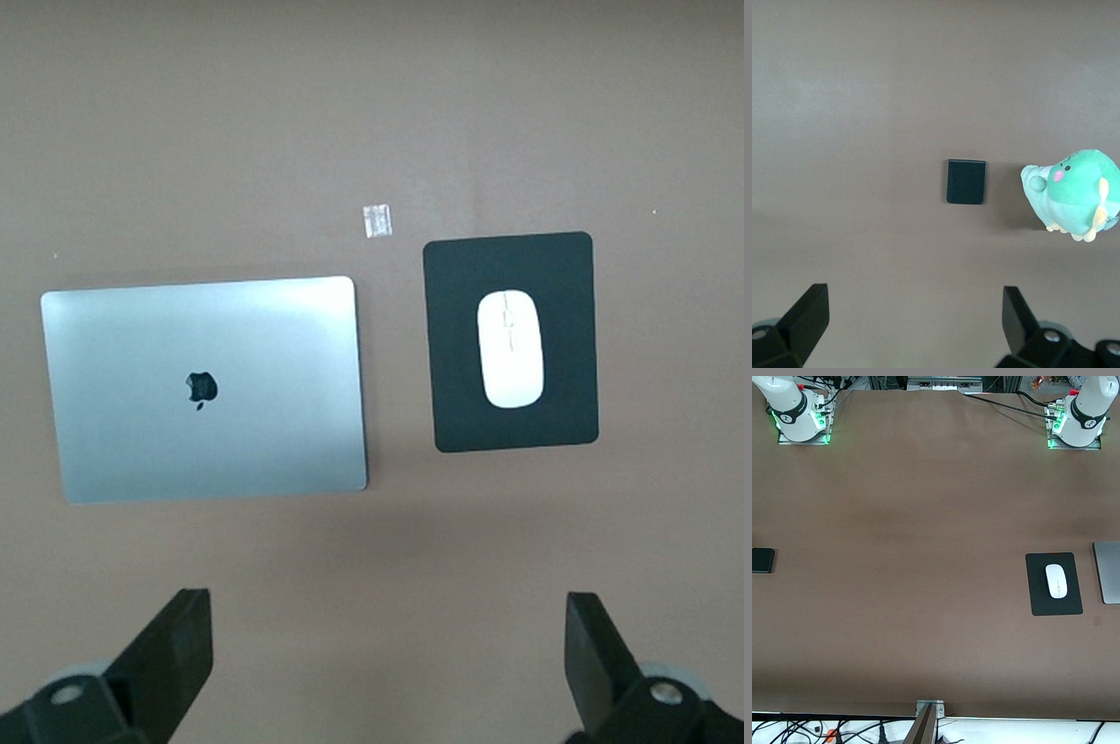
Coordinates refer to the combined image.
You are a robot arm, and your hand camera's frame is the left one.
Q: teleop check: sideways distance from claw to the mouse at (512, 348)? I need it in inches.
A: About 3.5 inches to the right, I think.
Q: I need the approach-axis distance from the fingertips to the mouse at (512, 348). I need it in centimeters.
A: About 41.6 centimeters, forward only.
